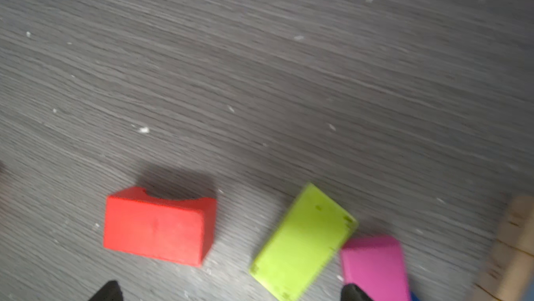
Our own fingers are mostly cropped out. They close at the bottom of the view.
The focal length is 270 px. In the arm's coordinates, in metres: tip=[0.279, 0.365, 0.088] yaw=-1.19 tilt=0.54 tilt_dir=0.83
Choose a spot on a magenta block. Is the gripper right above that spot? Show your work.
Magenta block: pixel (374, 266)
Going straight down, the gripper lands at: (259, 233)
Gap right in the picture ≈ 0.060 m
Gap up in the picture ≈ -0.008 m
Picture right, in the arm's axes = (cos(yaw), sin(yaw)) = (cos(-1.19), sin(-1.19)) = (0.372, -0.928)
Picture up, in the arm's axes = (-sin(yaw), cos(yaw)) = (0.928, 0.372)
Move = gap right * picture right + gap up * picture up = 0.060 * (0.372, -0.928) + (-0.008) * (0.928, 0.372) = (0.015, -0.059) m
Goal = tip + move = (0.279, 0.365) + (0.015, -0.059) = (0.294, 0.306) m
Length of the move = sqrt(0.015^2 + (-0.059)^2) = 0.061 m
Lined up (within 0.02 m)? 0.061 >= 0.02, so no
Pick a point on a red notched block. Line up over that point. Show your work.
Red notched block: pixel (157, 228)
Going straight down, the gripper lands at: (259, 233)
Gap right in the picture ≈ -0.053 m
Gap up in the picture ≈ 0.008 m
Picture right, in the arm's axes = (cos(yaw), sin(yaw)) = (cos(-1.19), sin(-1.19)) = (0.372, -0.928)
Picture up, in the arm's axes = (-sin(yaw), cos(yaw)) = (0.928, 0.372)
Move = gap right * picture right + gap up * picture up = -0.053 * (0.372, -0.928) + 0.008 * (0.928, 0.372) = (-0.012, 0.052) m
Goal = tip + move = (0.279, 0.365) + (-0.012, 0.052) = (0.267, 0.417) m
Length of the move = sqrt((-0.012)^2 + 0.052^2) = 0.053 m
Lined up before moving (within 0.02 m)? 0.053 >= 0.02, so no
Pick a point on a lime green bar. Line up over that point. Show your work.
Lime green bar: pixel (303, 244)
Going straight down, the gripper lands at: (259, 233)
Gap right in the picture ≈ 0.025 m
Gap up in the picture ≈ 0.000 m
Picture right, in the arm's axes = (cos(yaw), sin(yaw)) = (cos(-1.19), sin(-1.19)) = (0.372, -0.928)
Picture up, in the arm's axes = (-sin(yaw), cos(yaw)) = (0.928, 0.372)
Move = gap right * picture right + gap up * picture up = 0.025 * (0.372, -0.928) + 0.000 * (0.928, 0.372) = (0.009, -0.023) m
Goal = tip + move = (0.279, 0.365) + (0.009, -0.023) = (0.288, 0.342) m
Length of the move = sqrt(0.009^2 + (-0.023)^2) = 0.025 m
Lined up before moving (within 0.02 m)? 0.025 >= 0.02, so no
